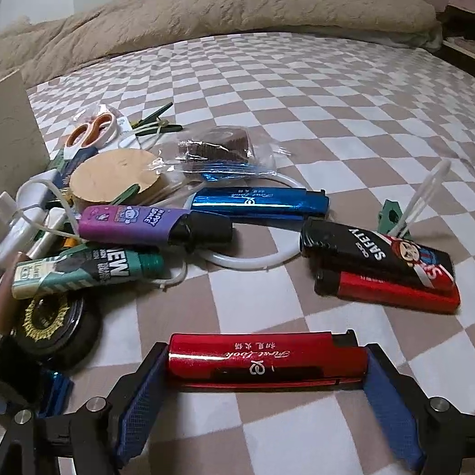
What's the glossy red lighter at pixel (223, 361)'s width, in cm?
2.1cm.
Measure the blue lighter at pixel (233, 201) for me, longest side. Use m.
0.080m.
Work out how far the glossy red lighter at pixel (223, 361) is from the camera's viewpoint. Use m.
0.101m.
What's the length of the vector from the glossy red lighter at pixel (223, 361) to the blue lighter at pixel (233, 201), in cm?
9.4cm.
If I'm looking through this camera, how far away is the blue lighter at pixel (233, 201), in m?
0.158m.
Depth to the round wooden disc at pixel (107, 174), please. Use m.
0.157m.
